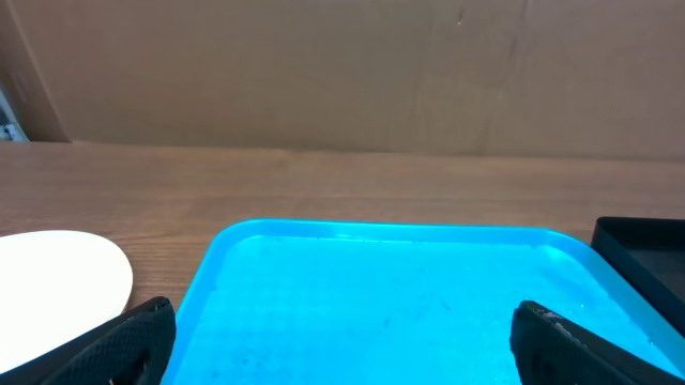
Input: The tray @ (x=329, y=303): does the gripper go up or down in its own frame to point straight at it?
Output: Down
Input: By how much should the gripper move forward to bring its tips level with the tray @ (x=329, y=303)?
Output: Around 163 mm
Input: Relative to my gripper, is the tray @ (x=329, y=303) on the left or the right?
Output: Left
